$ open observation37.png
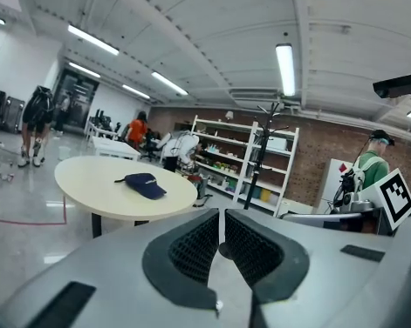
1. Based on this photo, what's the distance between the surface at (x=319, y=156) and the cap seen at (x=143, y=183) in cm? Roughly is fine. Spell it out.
Three hundred fifty-nine centimetres.
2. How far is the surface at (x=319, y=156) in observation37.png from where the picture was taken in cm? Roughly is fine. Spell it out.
Two hundred fifty-three centimetres.
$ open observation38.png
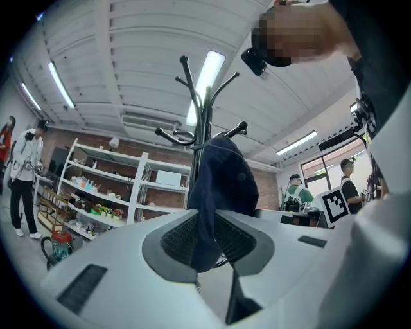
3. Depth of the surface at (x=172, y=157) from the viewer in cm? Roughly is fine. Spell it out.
Two hundred fifty-seven centimetres.
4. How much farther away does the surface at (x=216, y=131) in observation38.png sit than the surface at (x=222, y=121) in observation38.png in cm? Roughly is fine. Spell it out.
Thirty-four centimetres.
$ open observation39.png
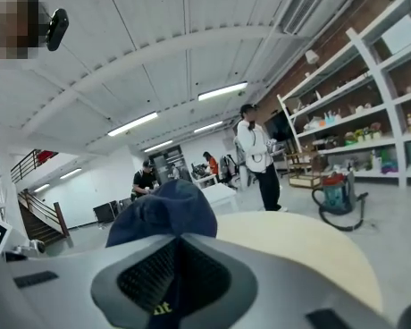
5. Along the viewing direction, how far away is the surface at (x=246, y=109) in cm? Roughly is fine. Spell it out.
One hundred seventy-five centimetres.
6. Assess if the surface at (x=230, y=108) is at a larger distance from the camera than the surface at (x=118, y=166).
Yes.
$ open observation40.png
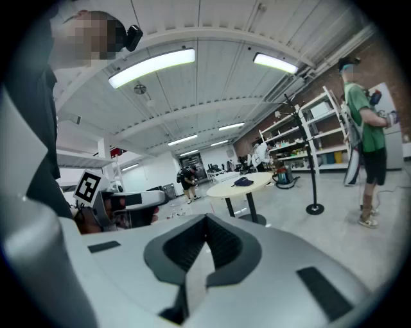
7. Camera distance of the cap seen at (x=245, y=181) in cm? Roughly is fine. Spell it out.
One hundred twelve centimetres.
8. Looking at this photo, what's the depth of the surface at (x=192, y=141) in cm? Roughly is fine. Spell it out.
Five hundred seventeen centimetres.
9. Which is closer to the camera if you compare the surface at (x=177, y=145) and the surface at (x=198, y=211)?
The surface at (x=198, y=211).
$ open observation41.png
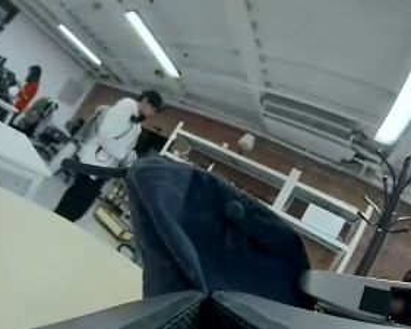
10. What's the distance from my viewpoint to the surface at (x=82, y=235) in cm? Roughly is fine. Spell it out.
Sixty-seven centimetres.
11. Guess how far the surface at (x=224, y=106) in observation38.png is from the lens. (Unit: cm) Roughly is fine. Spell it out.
One hundred seventy-two centimetres.
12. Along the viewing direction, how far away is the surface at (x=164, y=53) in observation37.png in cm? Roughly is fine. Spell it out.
Two hundred thirty-seven centimetres.
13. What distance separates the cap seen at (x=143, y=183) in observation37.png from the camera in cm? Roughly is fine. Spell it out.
Seventy-two centimetres.
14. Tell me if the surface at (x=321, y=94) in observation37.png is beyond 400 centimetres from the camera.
No.
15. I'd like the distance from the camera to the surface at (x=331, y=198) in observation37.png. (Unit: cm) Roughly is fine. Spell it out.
One hundred ninety-three centimetres.
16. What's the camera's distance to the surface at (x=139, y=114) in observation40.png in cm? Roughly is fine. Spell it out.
Two hundred one centimetres.
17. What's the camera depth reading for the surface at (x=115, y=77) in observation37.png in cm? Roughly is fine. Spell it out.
Four hundred one centimetres.
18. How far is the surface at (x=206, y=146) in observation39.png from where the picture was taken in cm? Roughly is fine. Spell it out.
Five hundred one centimetres.
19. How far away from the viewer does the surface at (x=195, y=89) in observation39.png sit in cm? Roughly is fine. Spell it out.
Three hundred fifteen centimetres.
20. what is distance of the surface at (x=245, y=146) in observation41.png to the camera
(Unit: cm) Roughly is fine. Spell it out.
Three hundred sixteen centimetres.
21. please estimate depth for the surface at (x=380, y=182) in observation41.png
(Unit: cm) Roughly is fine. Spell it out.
Two hundred fifty-five centimetres.
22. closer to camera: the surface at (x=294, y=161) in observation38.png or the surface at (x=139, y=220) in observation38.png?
The surface at (x=139, y=220) in observation38.png.
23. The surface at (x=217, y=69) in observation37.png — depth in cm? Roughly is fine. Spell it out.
Two hundred fifty-six centimetres.
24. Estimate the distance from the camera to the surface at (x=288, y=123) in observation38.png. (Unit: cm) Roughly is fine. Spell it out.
One hundred eighty-three centimetres.
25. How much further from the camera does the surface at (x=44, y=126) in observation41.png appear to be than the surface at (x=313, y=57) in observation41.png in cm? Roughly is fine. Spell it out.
One hundred forty-seven centimetres.
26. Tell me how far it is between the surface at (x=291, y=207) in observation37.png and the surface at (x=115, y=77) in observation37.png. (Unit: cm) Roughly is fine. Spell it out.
Seven hundred twenty centimetres.
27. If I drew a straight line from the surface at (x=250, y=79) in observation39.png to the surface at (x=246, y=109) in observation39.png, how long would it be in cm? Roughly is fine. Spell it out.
Two hundred fifty-six centimetres.
